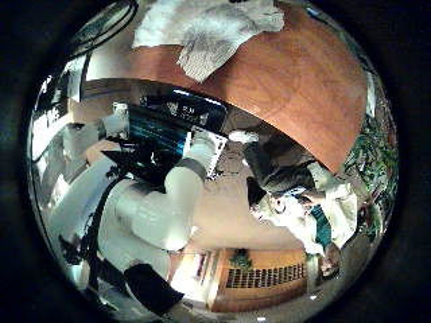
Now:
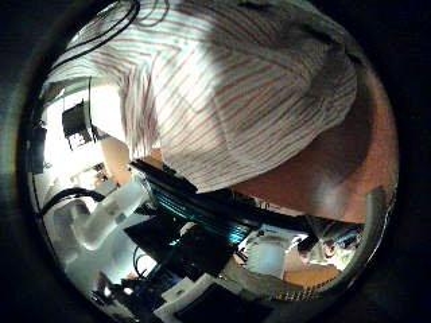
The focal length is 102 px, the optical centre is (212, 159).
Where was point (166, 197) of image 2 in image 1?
[138, 120]
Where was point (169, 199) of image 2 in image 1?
[140, 122]
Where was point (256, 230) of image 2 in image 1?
[191, 131]
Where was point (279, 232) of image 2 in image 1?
[205, 132]
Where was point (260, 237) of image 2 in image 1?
[194, 138]
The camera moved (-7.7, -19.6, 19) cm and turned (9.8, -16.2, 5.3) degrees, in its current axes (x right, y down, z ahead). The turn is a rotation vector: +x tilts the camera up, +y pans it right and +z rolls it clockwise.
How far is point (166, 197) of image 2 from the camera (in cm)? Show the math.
In image 1: (138, 120)
Lens distortion: too large to triangulate
Depth ≈ 29.8 cm
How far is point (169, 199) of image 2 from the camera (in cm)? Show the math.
In image 1: (140, 122)
Lens distortion: too large to triangulate
Depth ≈ 29.8 cm
